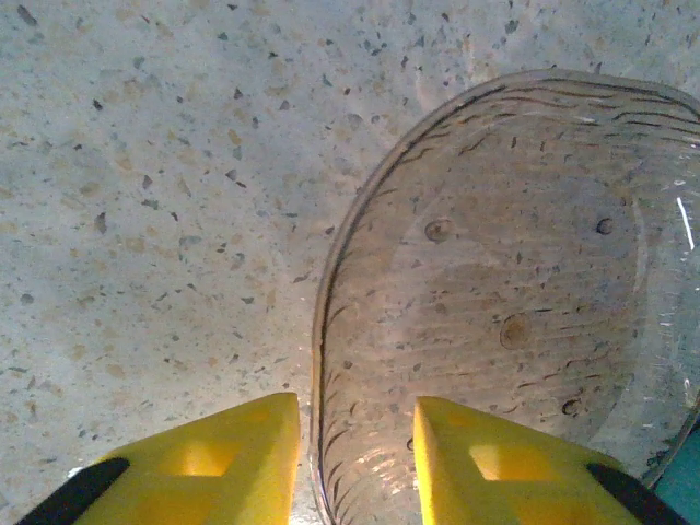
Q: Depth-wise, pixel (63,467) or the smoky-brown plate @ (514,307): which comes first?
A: pixel (63,467)
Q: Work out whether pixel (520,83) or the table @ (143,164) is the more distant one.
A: pixel (520,83)
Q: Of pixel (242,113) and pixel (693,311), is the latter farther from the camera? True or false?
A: true
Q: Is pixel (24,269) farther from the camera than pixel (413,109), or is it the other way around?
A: pixel (413,109)
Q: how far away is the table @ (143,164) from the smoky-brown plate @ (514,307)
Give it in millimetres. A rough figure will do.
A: 109 mm
